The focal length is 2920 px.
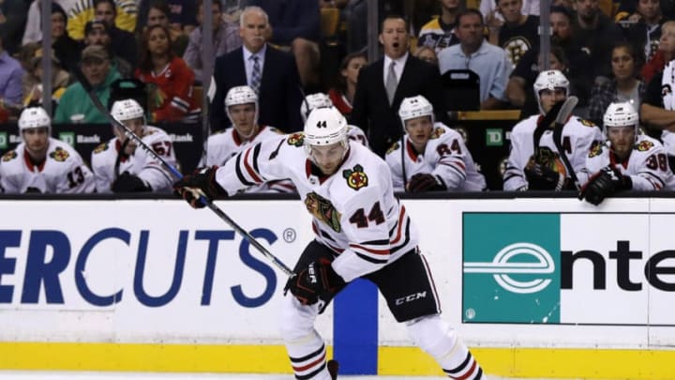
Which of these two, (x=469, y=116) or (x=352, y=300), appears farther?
(x=469, y=116)

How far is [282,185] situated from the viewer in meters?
15.1

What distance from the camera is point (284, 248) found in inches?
550

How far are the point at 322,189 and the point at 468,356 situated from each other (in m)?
0.99

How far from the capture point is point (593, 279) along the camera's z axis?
13.5m

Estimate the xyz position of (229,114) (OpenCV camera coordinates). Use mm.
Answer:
(-611, -428, 16484)

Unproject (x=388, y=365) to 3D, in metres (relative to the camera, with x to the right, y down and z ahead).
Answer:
(0.24, 0.83, 13.82)

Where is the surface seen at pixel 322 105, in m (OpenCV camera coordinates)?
(-0.08, -0.47, 16.44)

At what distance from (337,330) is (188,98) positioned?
4.21m

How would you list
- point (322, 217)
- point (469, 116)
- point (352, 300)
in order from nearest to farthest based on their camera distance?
point (322, 217) → point (352, 300) → point (469, 116)

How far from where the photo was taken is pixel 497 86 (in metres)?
16.8

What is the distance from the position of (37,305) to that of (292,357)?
8.08ft

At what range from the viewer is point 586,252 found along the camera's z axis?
13516 mm

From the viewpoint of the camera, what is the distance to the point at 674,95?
624 inches

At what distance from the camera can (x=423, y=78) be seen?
1652 centimetres

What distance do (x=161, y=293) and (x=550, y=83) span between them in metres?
2.87

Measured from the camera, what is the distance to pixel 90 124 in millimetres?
18344

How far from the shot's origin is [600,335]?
13.4 metres

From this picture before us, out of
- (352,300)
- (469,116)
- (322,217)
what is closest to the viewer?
(322,217)

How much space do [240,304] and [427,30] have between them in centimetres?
354

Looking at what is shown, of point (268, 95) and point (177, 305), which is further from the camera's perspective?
point (268, 95)

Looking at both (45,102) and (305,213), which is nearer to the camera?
(305,213)

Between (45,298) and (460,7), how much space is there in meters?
3.77
